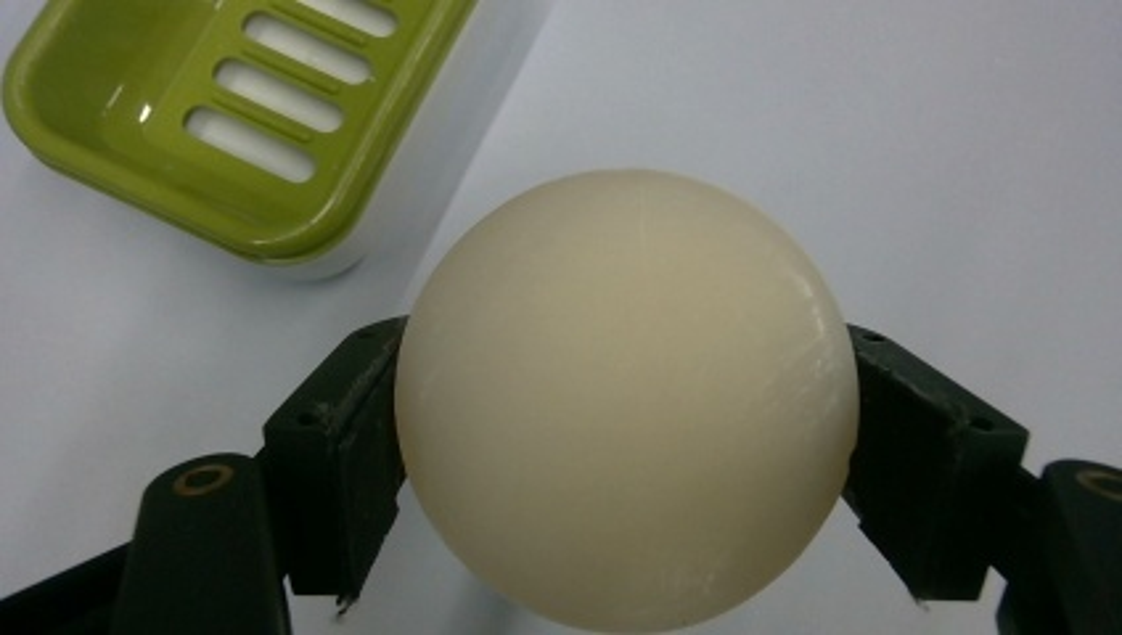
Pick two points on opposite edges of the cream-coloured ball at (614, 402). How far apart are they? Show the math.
Physical size ≈ 6.2 cm
Edge pixels: (398, 402), (856, 402)
Apparent size = 856 - 398 = 458 px
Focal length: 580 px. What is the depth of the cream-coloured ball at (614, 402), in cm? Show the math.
Depth = focal length × physical size / apparent size = 580 × 6.2 / 458 = 7.9 cm
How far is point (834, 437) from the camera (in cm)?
7.5
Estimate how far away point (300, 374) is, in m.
0.168
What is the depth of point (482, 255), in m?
0.078
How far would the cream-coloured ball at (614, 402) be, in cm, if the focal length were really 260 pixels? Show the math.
Depth = focal length × physical size / apparent size = 260 × 6.2 / 458 = 3.5 cm
